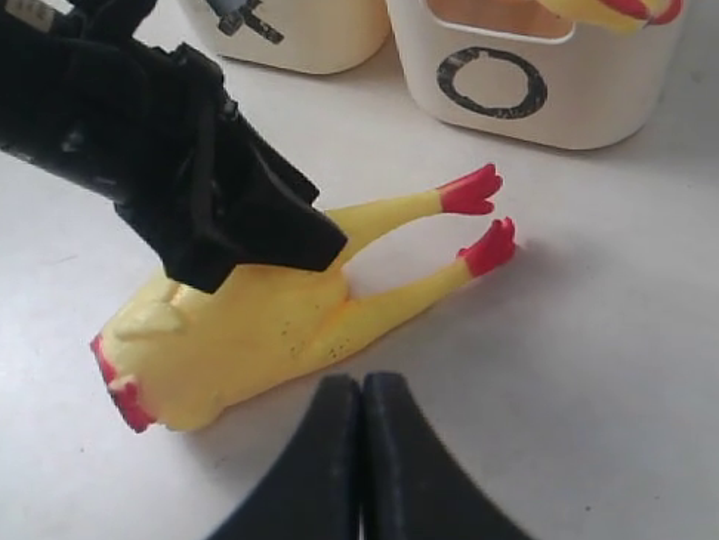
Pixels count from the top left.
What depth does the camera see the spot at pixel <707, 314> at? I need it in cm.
About 37.1 cm from the camera.

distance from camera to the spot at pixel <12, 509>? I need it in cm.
38.8 cm.

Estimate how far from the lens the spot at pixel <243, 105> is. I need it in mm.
It's roughly 509 mm from the lens.

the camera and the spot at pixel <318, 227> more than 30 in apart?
nope

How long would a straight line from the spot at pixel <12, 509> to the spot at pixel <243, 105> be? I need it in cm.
roughly 28.6 cm

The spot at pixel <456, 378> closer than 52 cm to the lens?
yep

